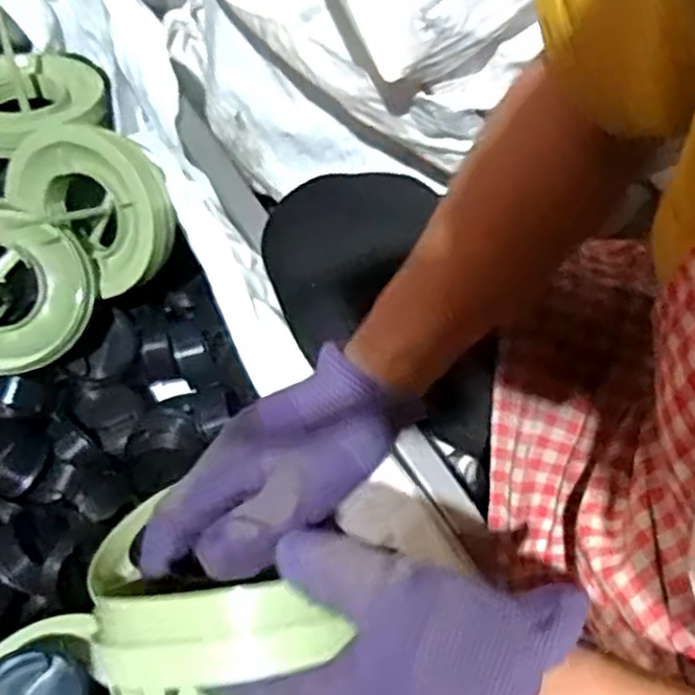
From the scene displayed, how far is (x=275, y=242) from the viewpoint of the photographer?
51.1cm

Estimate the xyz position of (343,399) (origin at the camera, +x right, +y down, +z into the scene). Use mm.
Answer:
(1, 25, 334)

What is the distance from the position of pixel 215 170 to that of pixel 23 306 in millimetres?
221

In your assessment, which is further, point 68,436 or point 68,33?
point 68,33

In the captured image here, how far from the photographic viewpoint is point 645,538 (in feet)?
1.14

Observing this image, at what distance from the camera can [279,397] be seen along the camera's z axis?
1.200ft

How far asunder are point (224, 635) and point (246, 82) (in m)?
0.53

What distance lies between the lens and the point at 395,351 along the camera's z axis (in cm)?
34.1

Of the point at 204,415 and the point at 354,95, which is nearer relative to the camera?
the point at 354,95

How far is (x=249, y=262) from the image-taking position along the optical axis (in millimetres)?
601

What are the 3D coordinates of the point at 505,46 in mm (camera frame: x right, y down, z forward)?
(111, -201, 517)

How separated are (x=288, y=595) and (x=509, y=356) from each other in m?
0.21

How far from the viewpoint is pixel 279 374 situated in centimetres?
58.3

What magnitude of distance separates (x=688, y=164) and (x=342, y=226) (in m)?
0.27

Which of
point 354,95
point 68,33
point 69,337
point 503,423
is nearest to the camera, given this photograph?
point 503,423

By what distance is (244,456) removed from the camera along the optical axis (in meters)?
0.34

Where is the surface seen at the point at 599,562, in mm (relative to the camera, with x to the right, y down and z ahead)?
(131, 113, 367)

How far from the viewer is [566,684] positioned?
0.25 metres

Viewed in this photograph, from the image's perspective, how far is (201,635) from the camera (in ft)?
0.94

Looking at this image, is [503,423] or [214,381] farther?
[214,381]

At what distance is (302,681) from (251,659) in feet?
0.07

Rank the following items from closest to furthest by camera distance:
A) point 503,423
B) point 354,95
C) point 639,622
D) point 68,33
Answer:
point 639,622, point 503,423, point 354,95, point 68,33

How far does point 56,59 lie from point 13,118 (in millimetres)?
104
